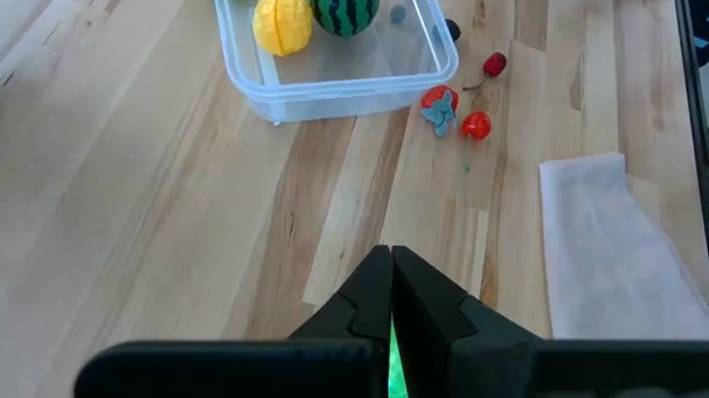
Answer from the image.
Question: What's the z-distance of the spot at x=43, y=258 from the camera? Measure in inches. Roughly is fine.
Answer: 9in.

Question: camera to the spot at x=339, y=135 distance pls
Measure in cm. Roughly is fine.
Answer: 31cm.

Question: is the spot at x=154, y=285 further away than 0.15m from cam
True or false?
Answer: True.

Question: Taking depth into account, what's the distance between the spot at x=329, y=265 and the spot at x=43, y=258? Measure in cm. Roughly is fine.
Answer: 18cm.

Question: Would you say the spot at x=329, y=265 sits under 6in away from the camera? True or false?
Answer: False.

